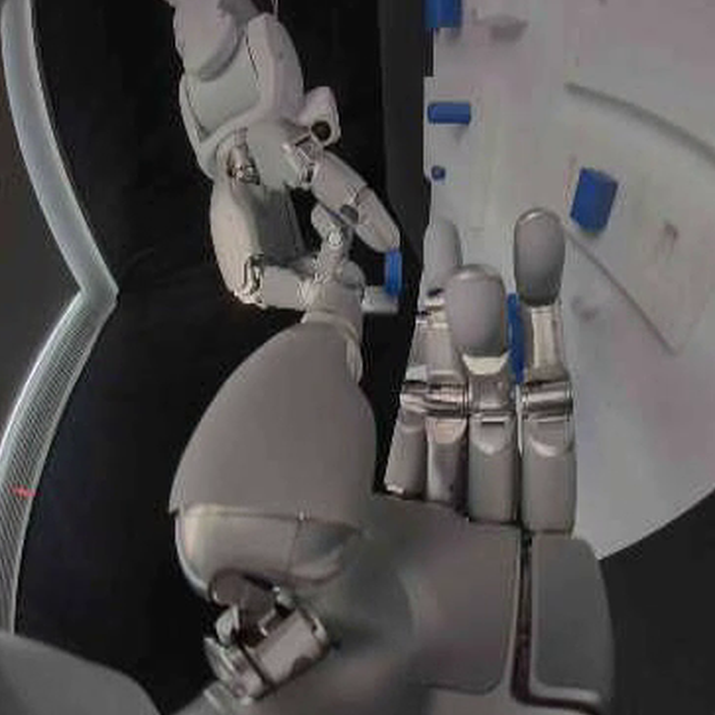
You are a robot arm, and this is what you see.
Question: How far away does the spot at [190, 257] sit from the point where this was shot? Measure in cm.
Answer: The camera is 133 centimetres from the spot at [190, 257].

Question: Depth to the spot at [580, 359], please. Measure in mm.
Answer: Looks like 126 millimetres.

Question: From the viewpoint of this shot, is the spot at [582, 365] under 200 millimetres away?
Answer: yep

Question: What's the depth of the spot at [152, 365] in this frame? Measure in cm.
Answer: Estimated at 100 centimetres.

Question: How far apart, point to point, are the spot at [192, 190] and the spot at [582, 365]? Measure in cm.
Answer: Looks like 150 centimetres.

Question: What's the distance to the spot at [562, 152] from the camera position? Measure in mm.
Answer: The depth is 104 millimetres.

